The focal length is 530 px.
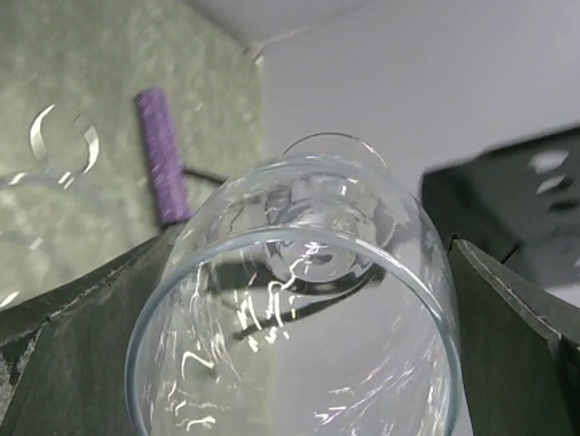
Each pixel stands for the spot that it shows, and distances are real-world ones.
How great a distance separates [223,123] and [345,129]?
205 mm

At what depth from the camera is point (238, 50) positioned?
96.4cm

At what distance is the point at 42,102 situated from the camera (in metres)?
0.60

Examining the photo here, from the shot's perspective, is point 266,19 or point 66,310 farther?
point 266,19

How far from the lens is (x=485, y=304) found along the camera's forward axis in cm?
11.0

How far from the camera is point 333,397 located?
144 mm

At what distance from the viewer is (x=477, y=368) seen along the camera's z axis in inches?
4.62

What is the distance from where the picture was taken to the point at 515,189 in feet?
1.02

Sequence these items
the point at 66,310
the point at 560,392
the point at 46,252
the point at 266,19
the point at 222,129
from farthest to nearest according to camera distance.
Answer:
1. the point at 266,19
2. the point at 222,129
3. the point at 46,252
4. the point at 66,310
5. the point at 560,392

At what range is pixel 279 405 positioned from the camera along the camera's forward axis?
0.14 metres

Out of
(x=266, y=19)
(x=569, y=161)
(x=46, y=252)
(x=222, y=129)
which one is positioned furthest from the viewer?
(x=266, y=19)

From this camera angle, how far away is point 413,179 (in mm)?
799

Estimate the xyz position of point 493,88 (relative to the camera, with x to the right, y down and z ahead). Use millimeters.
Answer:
(306, -194, 759)

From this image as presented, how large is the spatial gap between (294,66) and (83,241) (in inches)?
21.14

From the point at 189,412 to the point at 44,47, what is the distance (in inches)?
24.04

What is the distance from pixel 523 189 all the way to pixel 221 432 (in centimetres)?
24.9

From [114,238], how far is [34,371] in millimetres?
596

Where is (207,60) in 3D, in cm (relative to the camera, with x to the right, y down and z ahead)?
(-13.7, -26.4, 87.8)

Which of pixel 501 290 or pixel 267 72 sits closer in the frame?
pixel 501 290

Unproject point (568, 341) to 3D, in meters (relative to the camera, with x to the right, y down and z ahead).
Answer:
(0.041, 0.018, 0.075)

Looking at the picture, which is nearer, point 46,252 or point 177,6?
point 46,252

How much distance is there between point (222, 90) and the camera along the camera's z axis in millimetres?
899

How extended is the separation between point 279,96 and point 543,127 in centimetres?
47.6
